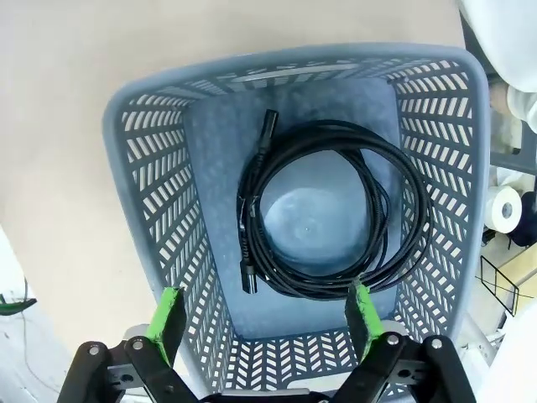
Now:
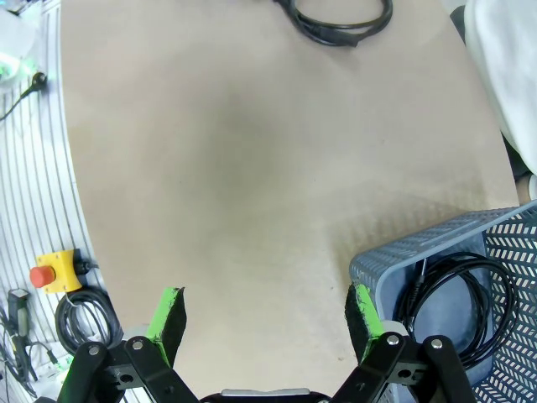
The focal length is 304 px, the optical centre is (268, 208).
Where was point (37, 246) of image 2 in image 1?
out of view
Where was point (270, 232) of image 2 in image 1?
[100, 67]
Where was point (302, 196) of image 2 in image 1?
[138, 26]
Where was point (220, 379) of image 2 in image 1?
[57, 237]
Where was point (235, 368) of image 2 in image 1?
[68, 225]
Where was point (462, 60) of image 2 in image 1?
out of view
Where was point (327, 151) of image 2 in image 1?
out of view
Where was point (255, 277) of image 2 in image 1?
[82, 119]
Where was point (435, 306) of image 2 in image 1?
[305, 195]
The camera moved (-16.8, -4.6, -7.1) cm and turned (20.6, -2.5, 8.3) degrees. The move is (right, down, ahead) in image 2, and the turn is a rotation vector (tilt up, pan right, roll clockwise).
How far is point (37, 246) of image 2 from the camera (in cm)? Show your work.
Match in image 1: out of view, so can't triangulate
Depth by eye ≈ 49.9 cm
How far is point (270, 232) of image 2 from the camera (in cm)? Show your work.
Match in image 1: (100, 67)
Lens distortion: too large to triangulate
Depth by eye ≈ 35.1 cm
